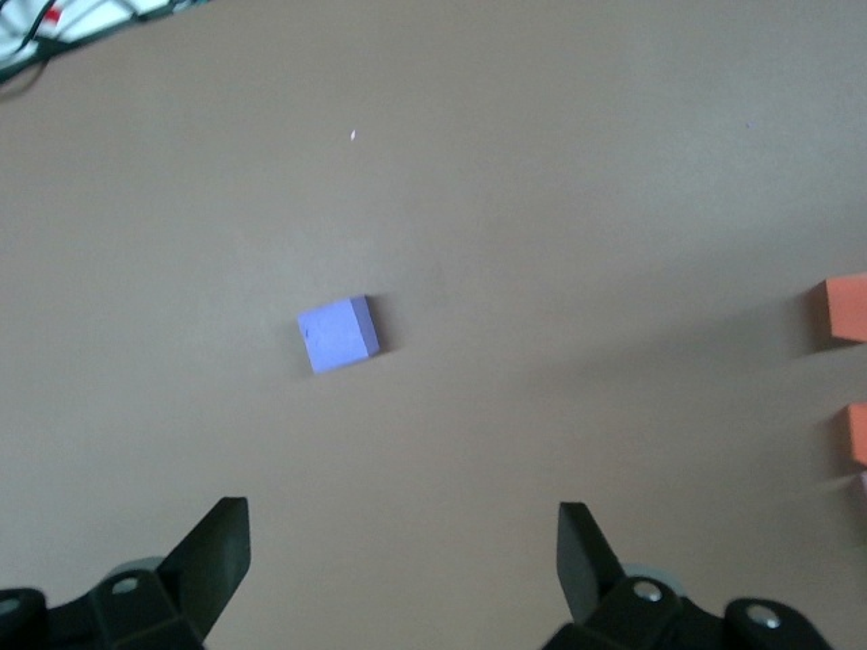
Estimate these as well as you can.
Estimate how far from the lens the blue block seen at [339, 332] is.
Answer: 0.521 m
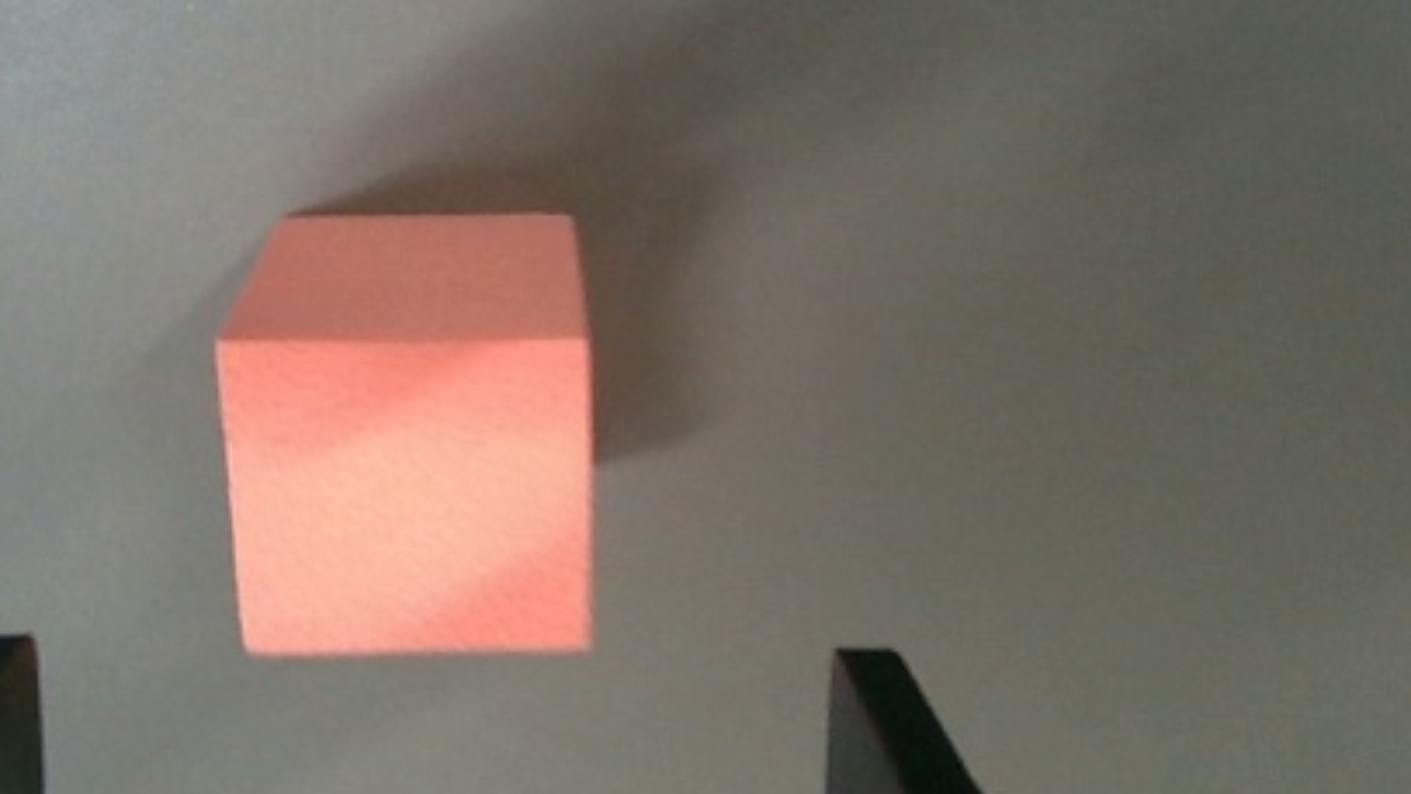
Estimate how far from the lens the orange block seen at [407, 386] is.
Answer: 0.210 m
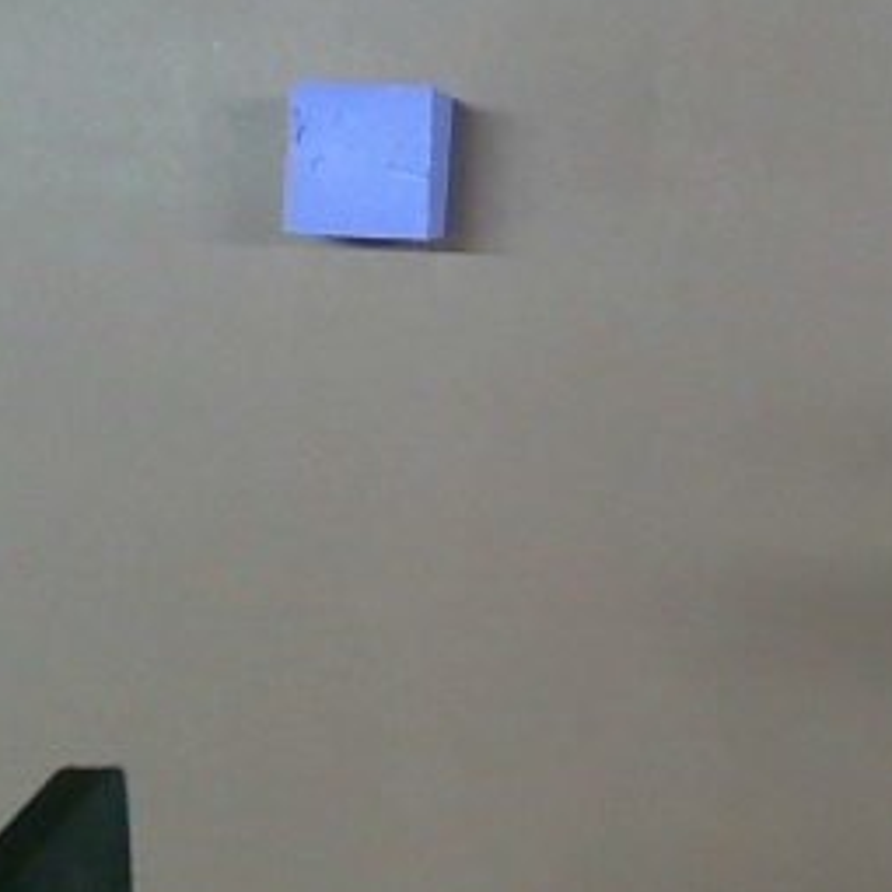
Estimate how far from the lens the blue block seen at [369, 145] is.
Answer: 0.543 m
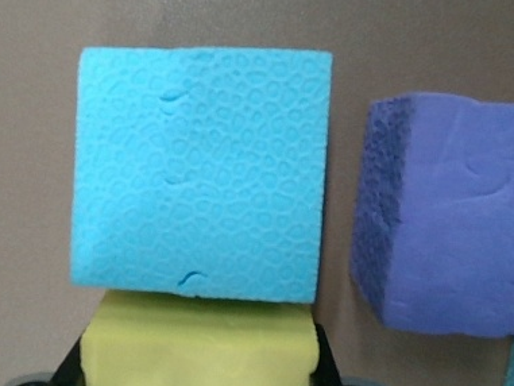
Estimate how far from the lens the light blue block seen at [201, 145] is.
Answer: 0.122 m
